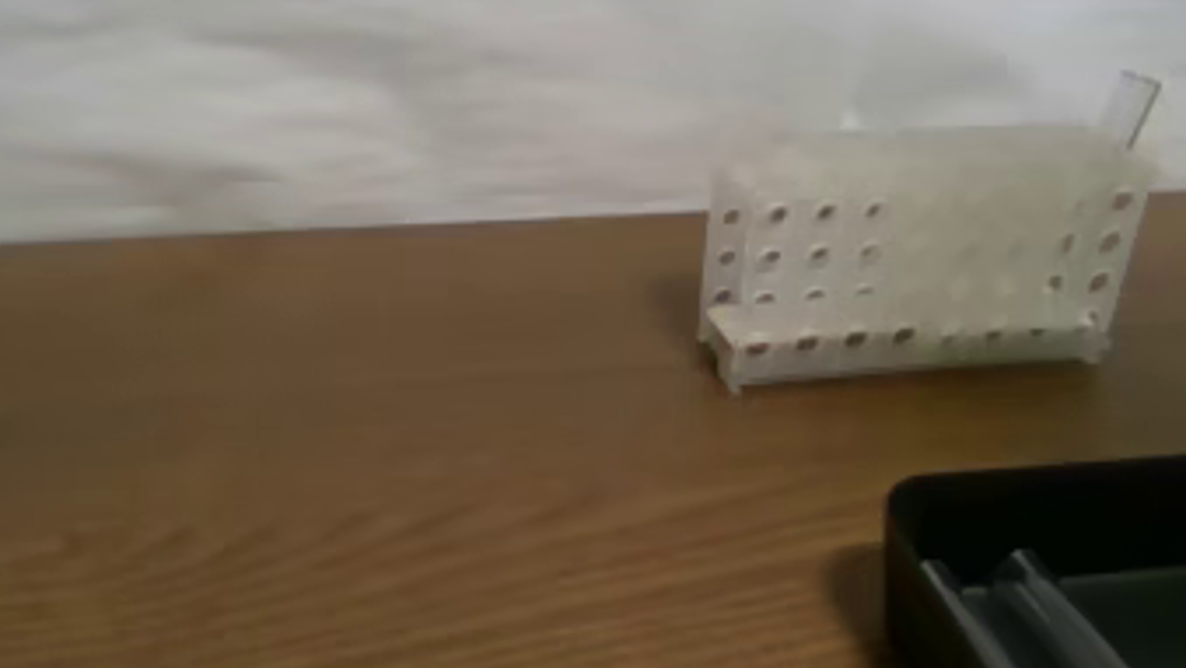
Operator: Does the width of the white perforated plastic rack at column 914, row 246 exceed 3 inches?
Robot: yes
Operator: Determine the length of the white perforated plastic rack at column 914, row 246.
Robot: around 7.5 inches
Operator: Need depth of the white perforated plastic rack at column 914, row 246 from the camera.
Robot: around 18.6 inches
